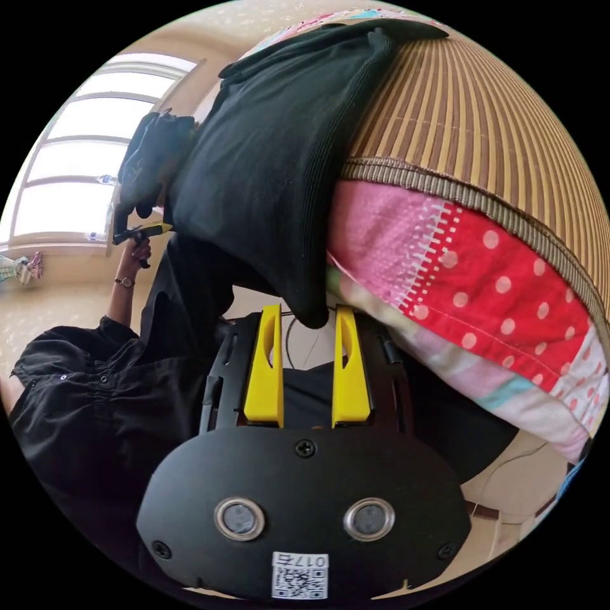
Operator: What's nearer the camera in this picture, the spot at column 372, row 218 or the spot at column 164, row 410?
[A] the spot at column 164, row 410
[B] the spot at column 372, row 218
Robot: B
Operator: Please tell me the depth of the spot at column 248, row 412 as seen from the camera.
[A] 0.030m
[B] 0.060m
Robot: B
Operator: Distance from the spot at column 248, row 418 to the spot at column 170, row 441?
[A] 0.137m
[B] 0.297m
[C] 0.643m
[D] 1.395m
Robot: B
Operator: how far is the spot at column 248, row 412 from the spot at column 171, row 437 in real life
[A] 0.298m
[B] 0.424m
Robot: A
